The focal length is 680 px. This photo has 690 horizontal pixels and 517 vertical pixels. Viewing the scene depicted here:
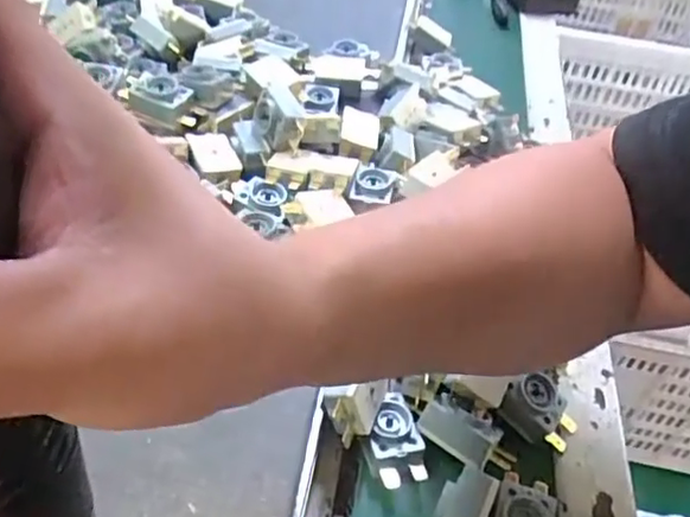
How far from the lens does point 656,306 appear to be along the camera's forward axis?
0.296 meters

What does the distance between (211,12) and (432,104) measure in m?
0.211

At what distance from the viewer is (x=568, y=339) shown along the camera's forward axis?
281 mm

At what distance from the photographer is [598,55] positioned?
1106 millimetres

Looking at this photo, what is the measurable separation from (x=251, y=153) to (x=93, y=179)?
0.324m

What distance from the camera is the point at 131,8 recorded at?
22.15 inches

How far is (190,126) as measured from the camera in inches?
17.60

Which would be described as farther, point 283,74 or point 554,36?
point 554,36

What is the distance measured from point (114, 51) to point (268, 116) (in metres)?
0.149

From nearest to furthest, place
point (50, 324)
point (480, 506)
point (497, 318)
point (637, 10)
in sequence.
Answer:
point (50, 324) → point (497, 318) → point (480, 506) → point (637, 10)

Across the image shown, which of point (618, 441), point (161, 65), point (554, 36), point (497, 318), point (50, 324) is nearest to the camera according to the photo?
point (50, 324)

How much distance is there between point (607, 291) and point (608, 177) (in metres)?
0.047

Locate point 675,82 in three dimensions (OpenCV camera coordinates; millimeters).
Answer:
(540, -290, 1138)

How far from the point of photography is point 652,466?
3.953 feet

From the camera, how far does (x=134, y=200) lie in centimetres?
12.1

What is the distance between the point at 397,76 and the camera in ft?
1.729

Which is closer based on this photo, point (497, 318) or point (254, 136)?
point (497, 318)

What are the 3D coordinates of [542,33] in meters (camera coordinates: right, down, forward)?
(0.309, -0.354, 1.077)

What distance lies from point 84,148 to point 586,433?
13.42 inches

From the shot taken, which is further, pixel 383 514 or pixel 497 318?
pixel 383 514

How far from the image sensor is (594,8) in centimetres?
132.9

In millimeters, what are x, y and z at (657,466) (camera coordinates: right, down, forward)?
(527, 352, 1191)

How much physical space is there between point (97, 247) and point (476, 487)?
26.3cm
